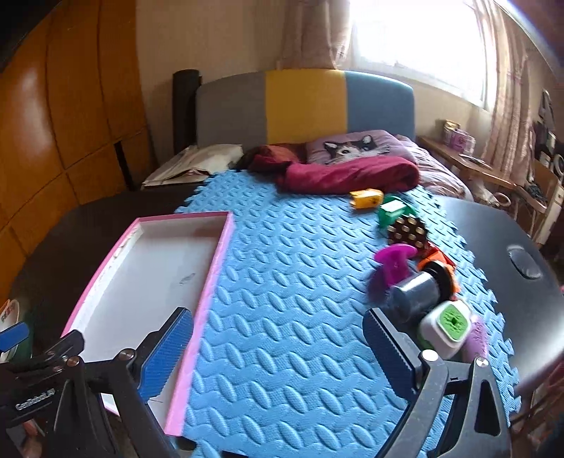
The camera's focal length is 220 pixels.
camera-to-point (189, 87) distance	35 in
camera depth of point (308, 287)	10 in
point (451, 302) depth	6 in
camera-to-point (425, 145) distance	38 in
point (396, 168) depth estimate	15 in
